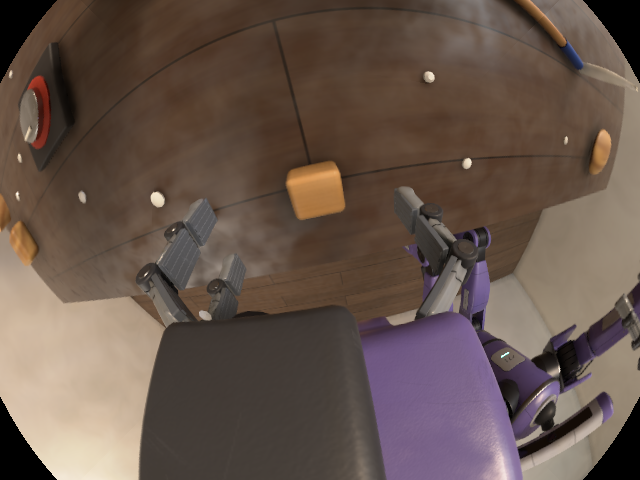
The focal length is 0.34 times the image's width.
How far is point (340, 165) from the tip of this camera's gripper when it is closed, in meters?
0.056

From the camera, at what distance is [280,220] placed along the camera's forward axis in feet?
0.658

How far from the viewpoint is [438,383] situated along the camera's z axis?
3.0 centimetres

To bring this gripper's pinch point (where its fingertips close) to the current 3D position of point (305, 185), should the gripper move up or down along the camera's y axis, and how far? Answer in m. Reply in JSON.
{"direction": "up", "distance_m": 0.023}

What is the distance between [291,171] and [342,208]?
50 millimetres

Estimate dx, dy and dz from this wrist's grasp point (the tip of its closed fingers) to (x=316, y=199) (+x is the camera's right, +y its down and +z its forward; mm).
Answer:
(6, -14, 6)

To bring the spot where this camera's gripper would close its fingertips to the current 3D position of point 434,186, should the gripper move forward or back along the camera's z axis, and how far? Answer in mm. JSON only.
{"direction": "forward", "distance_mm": 35}

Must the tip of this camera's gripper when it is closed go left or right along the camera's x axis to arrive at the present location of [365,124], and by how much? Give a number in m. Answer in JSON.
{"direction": "right", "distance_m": 0.045}

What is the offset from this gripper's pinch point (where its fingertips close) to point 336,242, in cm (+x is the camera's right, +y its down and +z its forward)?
(2.6, 1.9, 7.1)

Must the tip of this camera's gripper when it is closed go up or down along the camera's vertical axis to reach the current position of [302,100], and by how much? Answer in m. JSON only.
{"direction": "up", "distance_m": 0.086}

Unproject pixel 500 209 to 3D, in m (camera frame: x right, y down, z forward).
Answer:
(0.240, -0.041, 0.213)

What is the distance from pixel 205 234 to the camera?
12.5cm

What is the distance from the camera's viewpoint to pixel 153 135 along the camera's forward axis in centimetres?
13.0

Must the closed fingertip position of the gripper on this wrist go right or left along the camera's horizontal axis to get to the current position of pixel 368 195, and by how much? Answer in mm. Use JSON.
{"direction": "right", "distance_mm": 54}

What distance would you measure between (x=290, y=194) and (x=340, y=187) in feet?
0.123

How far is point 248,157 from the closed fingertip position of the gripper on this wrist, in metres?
0.071

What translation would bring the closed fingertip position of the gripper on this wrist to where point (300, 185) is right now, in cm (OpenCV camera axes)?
(-0.5, -2.3, -0.2)

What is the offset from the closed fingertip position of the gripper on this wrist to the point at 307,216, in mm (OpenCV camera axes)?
(-1, -3, 15)

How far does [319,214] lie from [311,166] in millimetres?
39

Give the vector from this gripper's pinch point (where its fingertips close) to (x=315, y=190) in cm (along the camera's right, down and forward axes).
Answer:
(0.6, -2.0, 0.1)
